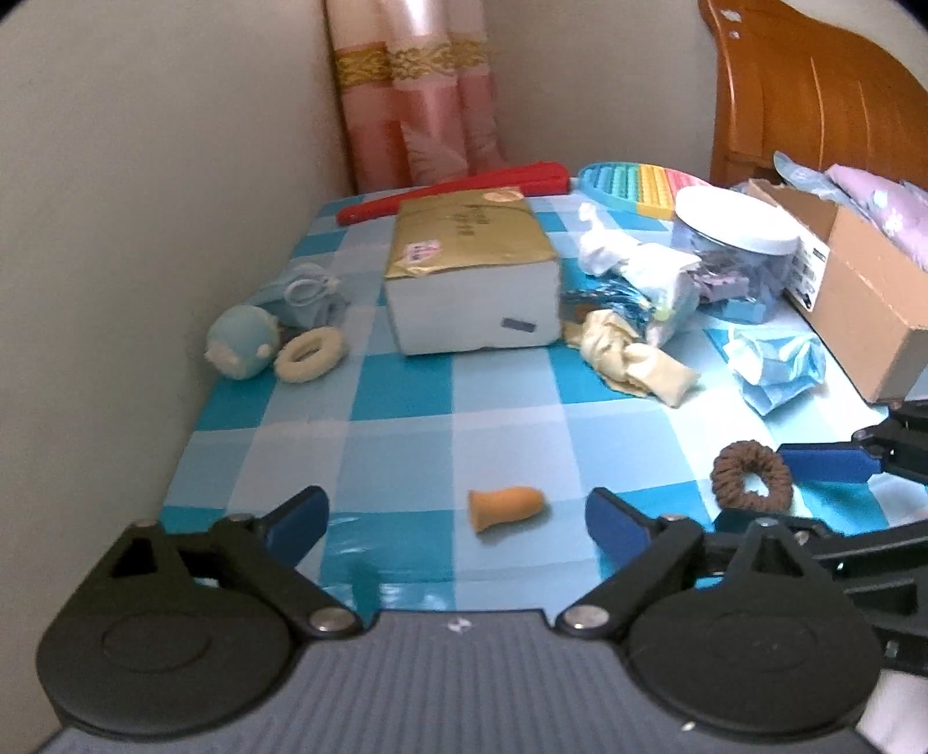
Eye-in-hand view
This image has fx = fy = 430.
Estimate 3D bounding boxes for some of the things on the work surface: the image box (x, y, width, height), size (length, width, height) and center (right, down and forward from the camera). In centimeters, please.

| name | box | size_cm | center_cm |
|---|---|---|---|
| orange earplug | [468, 487, 77, 45] | [3.1, 1.3, 1.7] | [1.8, 5.5, 17.3] |

